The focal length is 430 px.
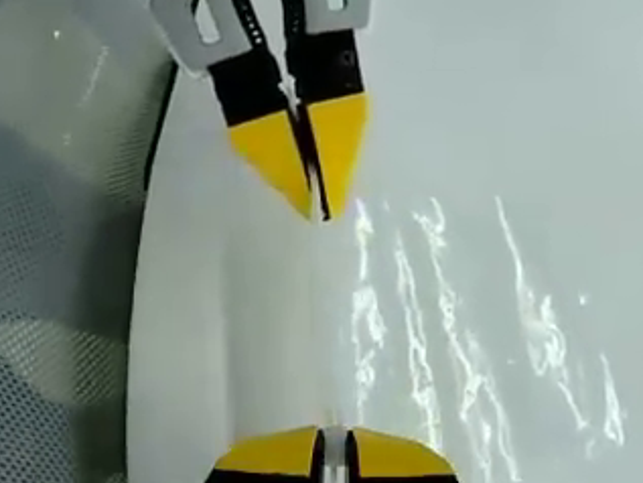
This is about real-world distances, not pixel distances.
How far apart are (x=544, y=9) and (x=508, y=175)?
33.4cm

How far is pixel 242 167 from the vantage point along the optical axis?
0.838ft

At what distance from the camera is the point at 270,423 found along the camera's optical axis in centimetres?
18.3

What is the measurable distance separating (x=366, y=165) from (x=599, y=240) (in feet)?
0.557

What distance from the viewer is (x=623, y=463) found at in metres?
0.174

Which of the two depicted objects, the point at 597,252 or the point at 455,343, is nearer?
the point at 455,343

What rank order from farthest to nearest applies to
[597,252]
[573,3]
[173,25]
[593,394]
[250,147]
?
[573,3], [597,252], [593,394], [250,147], [173,25]

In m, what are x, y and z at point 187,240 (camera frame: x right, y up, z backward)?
(-0.073, 0.000, -0.227)

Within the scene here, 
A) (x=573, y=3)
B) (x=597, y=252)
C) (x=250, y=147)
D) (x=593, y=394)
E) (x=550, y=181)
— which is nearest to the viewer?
(x=250, y=147)

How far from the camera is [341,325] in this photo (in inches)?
8.26

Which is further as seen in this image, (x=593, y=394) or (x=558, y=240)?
(x=558, y=240)

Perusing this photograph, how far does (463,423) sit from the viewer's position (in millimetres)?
187

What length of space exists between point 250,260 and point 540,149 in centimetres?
22.7

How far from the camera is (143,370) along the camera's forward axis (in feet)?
0.620

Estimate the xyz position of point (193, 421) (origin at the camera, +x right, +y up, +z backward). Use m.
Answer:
(-0.059, -0.083, -0.179)

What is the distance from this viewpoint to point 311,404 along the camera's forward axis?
0.619 feet

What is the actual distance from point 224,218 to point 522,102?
25.8 cm

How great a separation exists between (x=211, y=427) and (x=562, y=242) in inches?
9.13

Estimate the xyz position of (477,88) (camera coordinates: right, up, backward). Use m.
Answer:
(0.128, 0.125, -0.318)

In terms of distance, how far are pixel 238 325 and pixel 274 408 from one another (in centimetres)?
4.5

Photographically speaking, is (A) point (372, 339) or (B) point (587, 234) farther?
(B) point (587, 234)

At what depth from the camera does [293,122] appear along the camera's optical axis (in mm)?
154

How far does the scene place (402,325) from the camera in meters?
0.212
